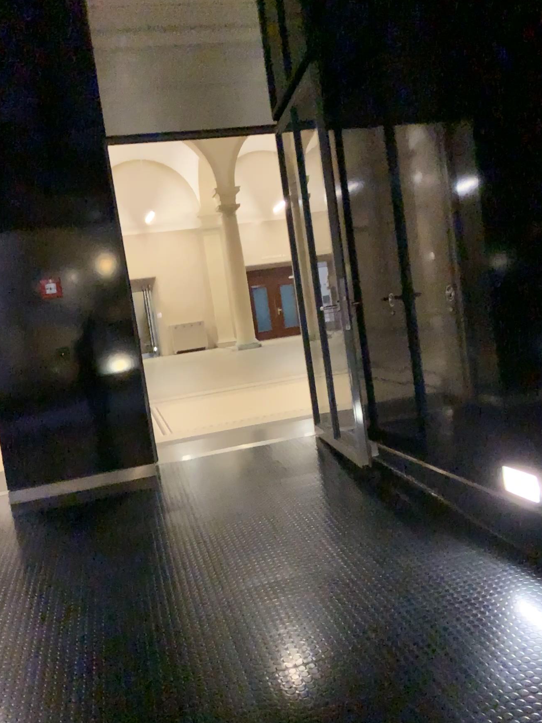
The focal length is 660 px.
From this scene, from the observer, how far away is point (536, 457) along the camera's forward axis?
9.39ft

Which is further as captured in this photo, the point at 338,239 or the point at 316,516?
the point at 338,239

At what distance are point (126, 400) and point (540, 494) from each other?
3.04m

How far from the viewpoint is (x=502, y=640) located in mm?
2345

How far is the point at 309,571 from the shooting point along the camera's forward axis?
9.92ft

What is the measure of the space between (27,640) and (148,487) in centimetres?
169

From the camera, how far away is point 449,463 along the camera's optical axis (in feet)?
11.9

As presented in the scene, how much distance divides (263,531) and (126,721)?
1.50 metres

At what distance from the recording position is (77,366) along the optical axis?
15.8ft

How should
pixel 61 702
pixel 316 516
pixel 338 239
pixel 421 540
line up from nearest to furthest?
pixel 61 702
pixel 421 540
pixel 316 516
pixel 338 239

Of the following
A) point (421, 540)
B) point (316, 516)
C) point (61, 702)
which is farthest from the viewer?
point (316, 516)

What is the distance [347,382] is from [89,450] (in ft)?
6.44

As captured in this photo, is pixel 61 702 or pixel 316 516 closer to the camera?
pixel 61 702

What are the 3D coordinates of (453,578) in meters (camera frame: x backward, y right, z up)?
(-2.84, 0.78, -0.93)

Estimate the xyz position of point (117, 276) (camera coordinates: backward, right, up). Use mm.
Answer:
(-4784, -1110, 613)

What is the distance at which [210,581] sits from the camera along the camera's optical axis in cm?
306

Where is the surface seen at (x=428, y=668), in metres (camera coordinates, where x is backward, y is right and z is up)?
(-2.23, 0.53, -1.03)

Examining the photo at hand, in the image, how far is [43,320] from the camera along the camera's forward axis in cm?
464

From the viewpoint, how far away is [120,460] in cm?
483

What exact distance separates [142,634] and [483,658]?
1.32m

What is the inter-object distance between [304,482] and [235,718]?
231 centimetres

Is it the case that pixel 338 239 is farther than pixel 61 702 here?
Yes

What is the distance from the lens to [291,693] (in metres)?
2.18
